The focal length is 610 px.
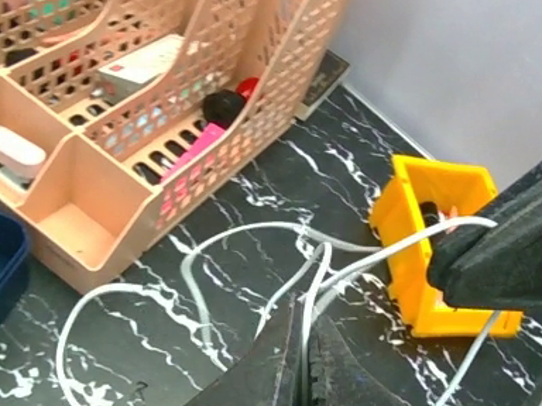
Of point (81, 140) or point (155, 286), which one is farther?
point (155, 286)

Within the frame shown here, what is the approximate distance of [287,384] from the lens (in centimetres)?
9.8

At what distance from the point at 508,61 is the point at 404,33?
0.138m

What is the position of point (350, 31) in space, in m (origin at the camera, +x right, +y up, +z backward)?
(0.107, 0.224, -0.817)

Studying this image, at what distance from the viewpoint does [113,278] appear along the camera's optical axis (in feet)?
1.707

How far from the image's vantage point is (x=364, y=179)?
702mm

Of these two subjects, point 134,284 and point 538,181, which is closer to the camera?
point 538,181

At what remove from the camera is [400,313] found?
597 mm

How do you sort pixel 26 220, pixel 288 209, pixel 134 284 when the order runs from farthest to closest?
1. pixel 288 209
2. pixel 134 284
3. pixel 26 220

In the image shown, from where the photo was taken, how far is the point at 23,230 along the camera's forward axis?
460 mm

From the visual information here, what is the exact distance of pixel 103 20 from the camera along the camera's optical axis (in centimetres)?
58.3

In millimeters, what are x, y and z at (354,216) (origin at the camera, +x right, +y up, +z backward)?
(92, -15, -662)

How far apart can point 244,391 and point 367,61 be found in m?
0.770

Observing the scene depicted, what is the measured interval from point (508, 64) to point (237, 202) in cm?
35.2

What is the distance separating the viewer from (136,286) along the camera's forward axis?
52.6cm

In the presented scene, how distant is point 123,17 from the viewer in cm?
60.3

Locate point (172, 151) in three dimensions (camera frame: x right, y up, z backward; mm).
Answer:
(-98, 51, -634)

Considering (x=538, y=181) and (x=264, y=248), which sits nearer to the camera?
(x=538, y=181)

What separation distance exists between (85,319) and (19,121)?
0.171 meters

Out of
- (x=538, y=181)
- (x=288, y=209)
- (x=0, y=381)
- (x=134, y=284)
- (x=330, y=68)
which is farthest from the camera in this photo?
(x=330, y=68)

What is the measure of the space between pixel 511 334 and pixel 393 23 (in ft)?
1.338

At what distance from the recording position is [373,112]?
2.585ft

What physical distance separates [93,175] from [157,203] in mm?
61
